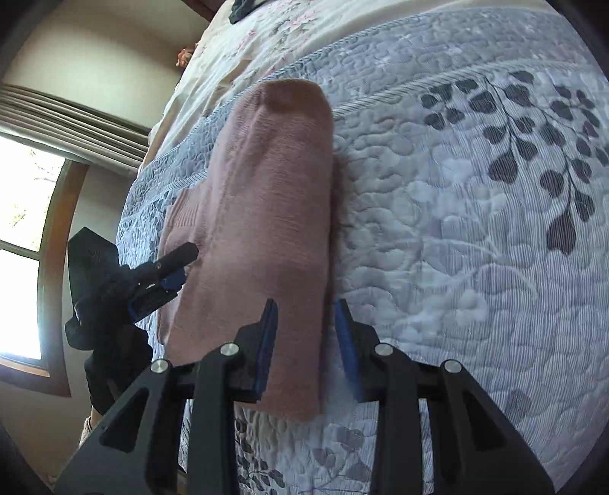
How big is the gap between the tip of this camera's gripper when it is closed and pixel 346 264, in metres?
0.064

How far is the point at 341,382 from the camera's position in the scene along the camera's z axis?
0.153m

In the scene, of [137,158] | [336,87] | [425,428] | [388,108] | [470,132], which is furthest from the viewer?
[137,158]

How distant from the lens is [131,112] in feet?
3.305

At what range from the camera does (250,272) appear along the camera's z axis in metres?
0.155

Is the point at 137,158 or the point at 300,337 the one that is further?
the point at 137,158

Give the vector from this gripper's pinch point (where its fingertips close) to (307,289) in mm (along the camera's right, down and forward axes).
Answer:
(1, -8, 35)

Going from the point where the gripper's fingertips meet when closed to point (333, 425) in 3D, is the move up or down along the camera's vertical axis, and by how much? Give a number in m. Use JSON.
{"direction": "down", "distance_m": 0.099}

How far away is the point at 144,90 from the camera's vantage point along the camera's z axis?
3.515 ft

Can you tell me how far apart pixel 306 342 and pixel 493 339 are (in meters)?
0.126

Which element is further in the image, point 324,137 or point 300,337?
point 324,137

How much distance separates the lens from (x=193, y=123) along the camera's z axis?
0.484 metres

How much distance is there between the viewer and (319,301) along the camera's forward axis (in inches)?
6.54

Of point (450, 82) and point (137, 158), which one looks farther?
point (137, 158)

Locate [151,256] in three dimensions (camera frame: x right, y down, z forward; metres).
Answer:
(-0.324, 0.014, 0.416)

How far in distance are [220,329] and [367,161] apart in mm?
183

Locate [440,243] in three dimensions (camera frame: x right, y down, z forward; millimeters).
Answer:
(90, -4, 138)

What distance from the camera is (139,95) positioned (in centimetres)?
104.7

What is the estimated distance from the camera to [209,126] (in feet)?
1.285

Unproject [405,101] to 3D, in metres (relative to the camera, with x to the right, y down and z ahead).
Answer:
(0.096, -0.142, 0.177)

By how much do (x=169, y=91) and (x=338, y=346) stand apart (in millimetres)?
1990

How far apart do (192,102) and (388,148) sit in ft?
2.185

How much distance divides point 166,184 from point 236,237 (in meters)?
0.409

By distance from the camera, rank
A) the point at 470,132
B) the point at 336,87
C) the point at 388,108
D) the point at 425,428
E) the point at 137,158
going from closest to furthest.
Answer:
the point at 425,428
the point at 470,132
the point at 388,108
the point at 336,87
the point at 137,158

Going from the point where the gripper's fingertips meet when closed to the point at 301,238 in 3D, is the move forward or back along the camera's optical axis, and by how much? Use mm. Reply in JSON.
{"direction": "forward", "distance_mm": 39}

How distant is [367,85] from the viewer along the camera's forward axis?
0.212 metres

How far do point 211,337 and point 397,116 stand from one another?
0.816 feet
